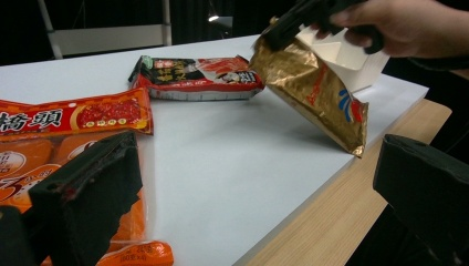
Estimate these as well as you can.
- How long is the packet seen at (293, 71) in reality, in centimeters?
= 17.8
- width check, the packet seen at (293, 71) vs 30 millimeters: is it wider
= yes
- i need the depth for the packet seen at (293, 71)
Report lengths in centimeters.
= 26.5
